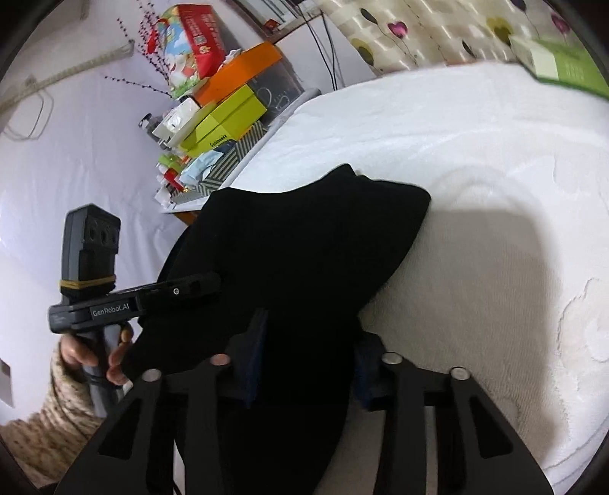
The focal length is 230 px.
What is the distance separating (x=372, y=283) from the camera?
0.12 metres

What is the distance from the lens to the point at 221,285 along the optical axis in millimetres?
164

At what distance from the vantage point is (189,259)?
18.2 cm

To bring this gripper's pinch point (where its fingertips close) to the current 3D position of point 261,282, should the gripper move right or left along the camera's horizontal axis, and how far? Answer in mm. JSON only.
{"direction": "left", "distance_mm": 27}

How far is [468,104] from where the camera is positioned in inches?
6.25

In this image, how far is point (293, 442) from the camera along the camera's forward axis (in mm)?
89

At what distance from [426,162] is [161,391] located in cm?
20.9

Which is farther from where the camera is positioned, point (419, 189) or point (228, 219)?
point (228, 219)

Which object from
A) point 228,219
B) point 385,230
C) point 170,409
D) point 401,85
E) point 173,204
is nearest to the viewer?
point 170,409

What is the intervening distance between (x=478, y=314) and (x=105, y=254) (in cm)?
28.5

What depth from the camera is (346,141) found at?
0.783 ft

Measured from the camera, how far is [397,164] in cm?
17.2

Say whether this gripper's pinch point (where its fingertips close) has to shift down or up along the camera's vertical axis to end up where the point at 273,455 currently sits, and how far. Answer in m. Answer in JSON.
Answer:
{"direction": "down", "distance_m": 0.064}

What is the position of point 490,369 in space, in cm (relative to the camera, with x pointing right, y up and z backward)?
(8.2, -4.9, -6.9)

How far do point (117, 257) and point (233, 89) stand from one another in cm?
90.0

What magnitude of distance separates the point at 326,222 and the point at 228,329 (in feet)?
0.31

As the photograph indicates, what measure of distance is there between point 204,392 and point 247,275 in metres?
0.10

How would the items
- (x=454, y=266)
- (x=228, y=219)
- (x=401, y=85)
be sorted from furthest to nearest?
(x=401, y=85), (x=228, y=219), (x=454, y=266)

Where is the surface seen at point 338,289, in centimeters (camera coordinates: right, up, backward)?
(1.9, -1.8, -12.5)

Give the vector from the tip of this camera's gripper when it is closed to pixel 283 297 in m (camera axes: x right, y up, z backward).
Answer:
(-0.012, 0.013, -0.006)

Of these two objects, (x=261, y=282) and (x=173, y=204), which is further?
(x=173, y=204)

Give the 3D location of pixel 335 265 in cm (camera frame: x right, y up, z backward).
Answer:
(1.9, -0.5, -13.4)

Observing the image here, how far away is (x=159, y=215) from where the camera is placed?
96.5 centimetres

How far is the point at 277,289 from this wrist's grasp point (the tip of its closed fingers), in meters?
0.03

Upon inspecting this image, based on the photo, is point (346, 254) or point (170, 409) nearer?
point (170, 409)

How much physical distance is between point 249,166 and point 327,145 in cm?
17.1

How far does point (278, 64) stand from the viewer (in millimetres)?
518
